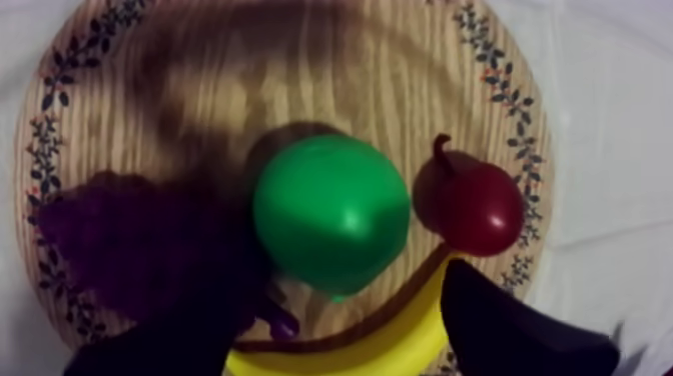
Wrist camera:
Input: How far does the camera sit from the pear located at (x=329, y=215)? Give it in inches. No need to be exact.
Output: I'd say 6 inches.
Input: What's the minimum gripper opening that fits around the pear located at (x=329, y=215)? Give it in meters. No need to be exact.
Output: The pear located at (x=329, y=215): about 0.07 meters.
